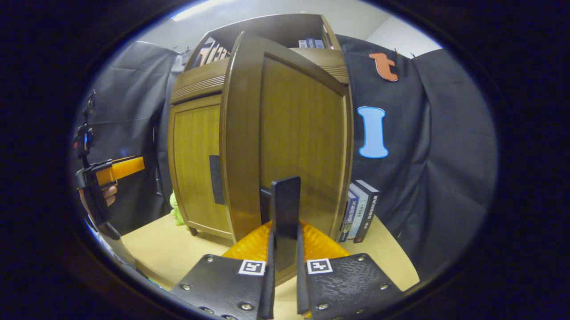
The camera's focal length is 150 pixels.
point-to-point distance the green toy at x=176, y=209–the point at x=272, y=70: 68.3cm.
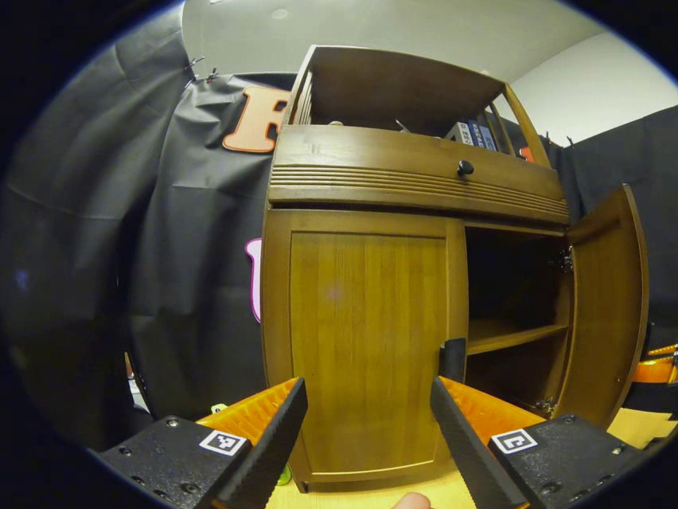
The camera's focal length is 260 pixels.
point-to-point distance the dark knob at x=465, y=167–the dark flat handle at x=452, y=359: 30.0cm.
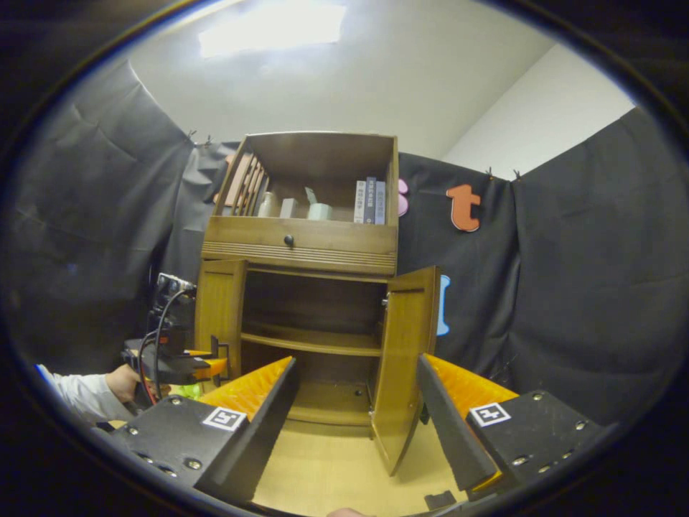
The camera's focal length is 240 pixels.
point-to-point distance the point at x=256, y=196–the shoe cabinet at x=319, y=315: 68.9cm.
